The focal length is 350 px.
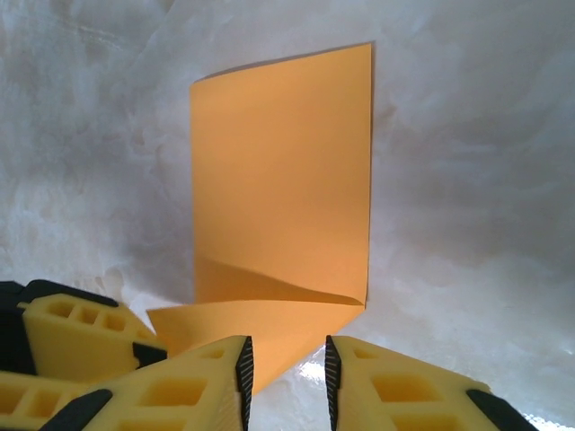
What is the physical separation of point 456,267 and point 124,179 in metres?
0.204

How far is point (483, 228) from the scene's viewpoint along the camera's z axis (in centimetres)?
11.4

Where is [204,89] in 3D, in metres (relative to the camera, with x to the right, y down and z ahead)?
(-0.043, -0.067, 0.182)

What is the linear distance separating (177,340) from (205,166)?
0.298ft

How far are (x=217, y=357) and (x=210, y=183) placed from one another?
0.121 metres

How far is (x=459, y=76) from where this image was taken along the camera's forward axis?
11.5 cm

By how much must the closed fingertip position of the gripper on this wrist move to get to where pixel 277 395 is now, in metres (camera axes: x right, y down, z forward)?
(-0.006, 0.051, 0.078)

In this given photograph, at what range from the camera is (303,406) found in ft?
0.534

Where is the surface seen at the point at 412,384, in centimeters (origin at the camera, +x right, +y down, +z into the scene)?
(2.5, 3.3, 7.1)

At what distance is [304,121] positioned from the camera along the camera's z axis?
0.150m

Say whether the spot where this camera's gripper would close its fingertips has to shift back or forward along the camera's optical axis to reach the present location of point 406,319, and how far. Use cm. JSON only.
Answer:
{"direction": "forward", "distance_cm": 3.9}

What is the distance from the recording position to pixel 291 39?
15.0cm

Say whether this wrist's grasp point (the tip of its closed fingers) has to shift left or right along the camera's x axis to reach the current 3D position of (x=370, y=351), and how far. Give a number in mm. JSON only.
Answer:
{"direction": "right", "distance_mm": 18}

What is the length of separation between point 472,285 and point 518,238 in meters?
0.021

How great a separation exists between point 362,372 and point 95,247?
24.9cm

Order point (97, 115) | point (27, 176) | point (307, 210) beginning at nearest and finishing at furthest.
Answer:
point (307, 210) → point (97, 115) → point (27, 176)

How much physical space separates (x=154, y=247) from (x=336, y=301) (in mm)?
126

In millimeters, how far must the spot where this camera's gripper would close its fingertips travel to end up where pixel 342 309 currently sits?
57

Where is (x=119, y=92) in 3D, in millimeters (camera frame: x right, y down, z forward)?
(-109, -82, 227)

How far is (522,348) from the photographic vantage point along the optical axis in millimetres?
111

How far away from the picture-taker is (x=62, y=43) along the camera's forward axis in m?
0.265

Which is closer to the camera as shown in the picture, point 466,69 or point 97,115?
point 466,69

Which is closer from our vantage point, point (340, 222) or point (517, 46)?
point (517, 46)

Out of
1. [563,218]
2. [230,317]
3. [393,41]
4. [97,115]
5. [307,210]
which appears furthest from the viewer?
[97,115]

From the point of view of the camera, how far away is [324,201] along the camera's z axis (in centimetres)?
14.8

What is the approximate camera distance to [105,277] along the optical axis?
0.257 m

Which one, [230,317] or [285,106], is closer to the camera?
[285,106]
